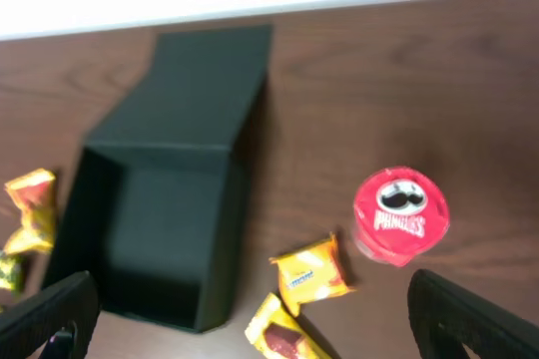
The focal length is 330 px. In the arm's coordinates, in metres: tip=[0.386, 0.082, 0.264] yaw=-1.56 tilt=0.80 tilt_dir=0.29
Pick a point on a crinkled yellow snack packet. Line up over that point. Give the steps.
Crinkled yellow snack packet: at (311, 280)
Where the gripper would land: (316, 293)
Offset right in the picture ≈ -0.004 m
Offset up in the picture ≈ 0.013 m
Picture right, in the arm's axes = (cos(yaw), sin(yaw)) = (cos(-1.56), sin(-1.56)) = (0.011, -1.000)
Picture up, in the arm's axes = (-sin(yaw), cos(yaw)) = (1.000, 0.011)
Move = offset right × picture right + offset up × picture up = -0.004 × (0.011, -1.000) + 0.013 × (1.000, 0.011) = (0.013, 0.004) m
Target = tip + move = (0.386, 0.082) + (0.013, 0.004) = (0.399, 0.086) m
Length of the move = √(0.013² + 0.004²) = 0.014 m
Lined up before the move (within 0.02 m)? 0.014 < 0.02, so yes
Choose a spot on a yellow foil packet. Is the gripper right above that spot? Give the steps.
Yellow foil packet: at (275, 335)
Where the gripper would land: (316, 293)
Offset right in the picture ≈ -0.043 m
Offset up in the picture ≈ -0.041 m
Picture right, in the arm's axes = (cos(yaw), sin(yaw)) = (cos(-1.56), sin(-1.56)) = (0.011, -1.000)
Picture up, in the arm's axes = (-sin(yaw), cos(yaw)) = (1.000, 0.011)
Move = offset right × picture right + offset up × picture up = -0.043 × (0.011, -1.000) + (-0.041) × (1.000, 0.011) = (-0.041, 0.043) m
Target = tip + move = (0.386, 0.082) + (-0.041, 0.043) = (0.345, 0.125) m
Length of the move = √((-0.041)² + 0.043²) = 0.059 m
Lined up (within 0.02 m)? 0.059 ≥ 0.02, so no
